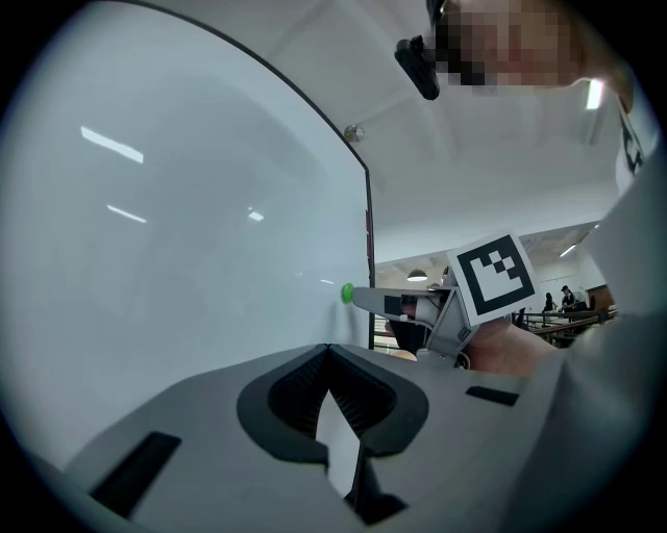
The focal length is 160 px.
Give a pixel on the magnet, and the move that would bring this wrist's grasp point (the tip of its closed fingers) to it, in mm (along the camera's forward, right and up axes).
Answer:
(347, 294), offset (127, 15, 11)

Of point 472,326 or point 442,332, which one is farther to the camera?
point 442,332

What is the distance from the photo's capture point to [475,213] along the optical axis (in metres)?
1.761

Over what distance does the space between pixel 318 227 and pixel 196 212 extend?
14.4 centimetres

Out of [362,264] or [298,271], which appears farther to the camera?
[362,264]

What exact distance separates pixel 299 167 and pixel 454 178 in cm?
306.7

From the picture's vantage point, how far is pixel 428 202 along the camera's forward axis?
2271mm

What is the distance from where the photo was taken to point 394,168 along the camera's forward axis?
2286 millimetres

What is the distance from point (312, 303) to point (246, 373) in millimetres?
126

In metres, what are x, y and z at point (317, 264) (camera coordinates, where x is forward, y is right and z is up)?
(0.201, -0.019, 0.002)

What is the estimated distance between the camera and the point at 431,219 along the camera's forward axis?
2.199 m

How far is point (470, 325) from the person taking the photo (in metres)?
0.093

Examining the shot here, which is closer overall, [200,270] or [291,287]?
[200,270]

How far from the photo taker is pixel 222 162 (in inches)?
4.47

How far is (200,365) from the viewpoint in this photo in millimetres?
85

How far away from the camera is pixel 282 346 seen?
0.146 meters

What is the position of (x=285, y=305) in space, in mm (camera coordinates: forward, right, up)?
(156, -49, -40)

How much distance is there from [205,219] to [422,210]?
2881 mm
